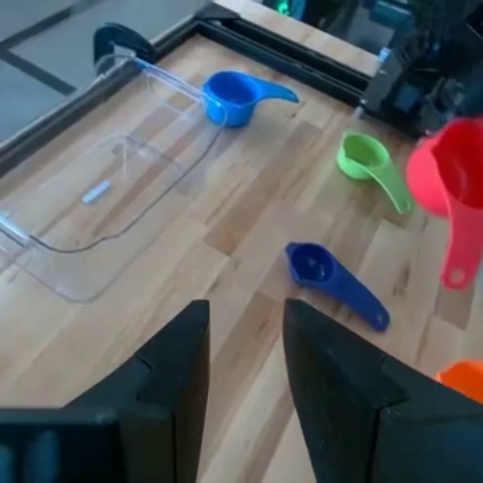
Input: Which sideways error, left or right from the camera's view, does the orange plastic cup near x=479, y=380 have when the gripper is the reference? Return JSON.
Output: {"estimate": "right"}
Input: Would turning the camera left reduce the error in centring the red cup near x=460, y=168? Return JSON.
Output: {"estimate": "no"}
